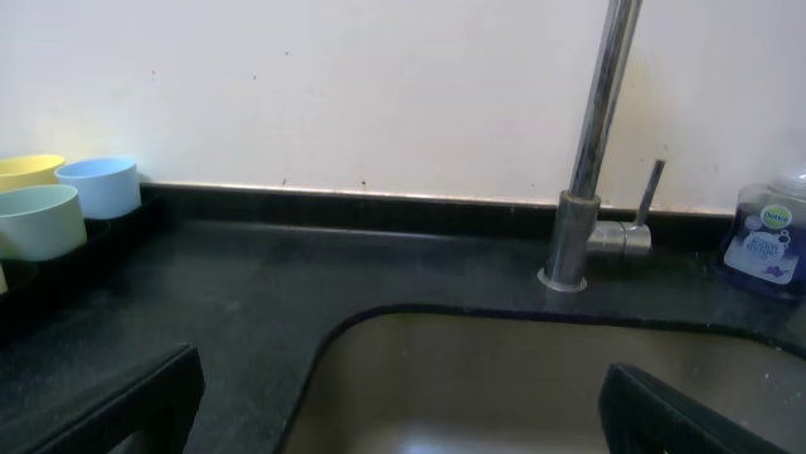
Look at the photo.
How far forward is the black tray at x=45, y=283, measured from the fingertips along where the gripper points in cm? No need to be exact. Approx. 22 cm.
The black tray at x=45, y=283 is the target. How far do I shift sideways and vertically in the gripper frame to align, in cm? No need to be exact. Move the gripper 32 cm to the left and 14 cm down.
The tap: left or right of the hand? Right.
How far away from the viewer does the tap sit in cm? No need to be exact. Estimated at 40 cm.
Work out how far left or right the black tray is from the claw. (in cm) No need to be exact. Maybe 32 cm to the left.
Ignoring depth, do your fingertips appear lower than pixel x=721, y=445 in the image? No.
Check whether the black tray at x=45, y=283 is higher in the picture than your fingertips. Yes.
